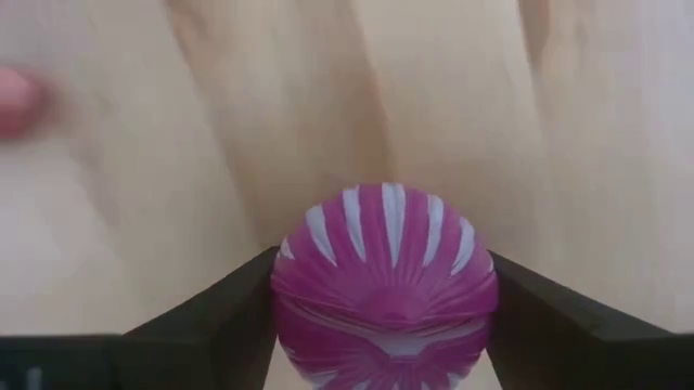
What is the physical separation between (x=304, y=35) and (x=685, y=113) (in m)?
0.11

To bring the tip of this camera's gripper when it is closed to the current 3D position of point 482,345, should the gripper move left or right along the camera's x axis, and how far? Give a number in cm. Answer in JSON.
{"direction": "right", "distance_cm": 2.1}

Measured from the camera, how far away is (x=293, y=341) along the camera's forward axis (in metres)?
0.08

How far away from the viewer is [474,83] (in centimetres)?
10.0

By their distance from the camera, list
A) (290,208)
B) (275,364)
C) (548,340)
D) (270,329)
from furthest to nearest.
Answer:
(275,364) > (290,208) > (270,329) > (548,340)

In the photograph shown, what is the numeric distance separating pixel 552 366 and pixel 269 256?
6.9 cm

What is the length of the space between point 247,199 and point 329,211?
40 mm

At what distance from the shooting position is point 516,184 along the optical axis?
106 mm

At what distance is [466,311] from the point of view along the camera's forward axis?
77 millimetres

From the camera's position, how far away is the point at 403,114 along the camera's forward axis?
103 millimetres

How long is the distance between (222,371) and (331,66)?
80 mm

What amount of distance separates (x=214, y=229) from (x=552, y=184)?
0.11 metres

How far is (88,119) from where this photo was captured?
10.7cm

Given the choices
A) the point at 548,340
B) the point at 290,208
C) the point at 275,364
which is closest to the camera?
the point at 548,340

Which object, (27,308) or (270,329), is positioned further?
(27,308)

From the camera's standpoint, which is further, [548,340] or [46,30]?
[46,30]

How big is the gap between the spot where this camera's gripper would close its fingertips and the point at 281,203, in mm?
35

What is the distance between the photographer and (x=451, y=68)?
0.325 feet

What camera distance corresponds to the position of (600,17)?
94 millimetres

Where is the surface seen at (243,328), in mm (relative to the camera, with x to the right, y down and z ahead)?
(-20, 26, 71)

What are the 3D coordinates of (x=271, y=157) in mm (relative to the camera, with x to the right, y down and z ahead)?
(-22, -13, 108)

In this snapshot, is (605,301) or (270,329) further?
(605,301)

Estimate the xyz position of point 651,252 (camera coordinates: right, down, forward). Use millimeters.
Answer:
(103, 18, 117)

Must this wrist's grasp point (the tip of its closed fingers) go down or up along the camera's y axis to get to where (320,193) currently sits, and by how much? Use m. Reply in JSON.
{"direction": "up", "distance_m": 0.020}

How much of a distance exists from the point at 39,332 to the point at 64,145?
7.1cm

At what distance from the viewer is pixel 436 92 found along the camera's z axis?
101mm

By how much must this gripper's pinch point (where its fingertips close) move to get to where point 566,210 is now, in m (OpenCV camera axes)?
(0.059, -0.015, 0.000)
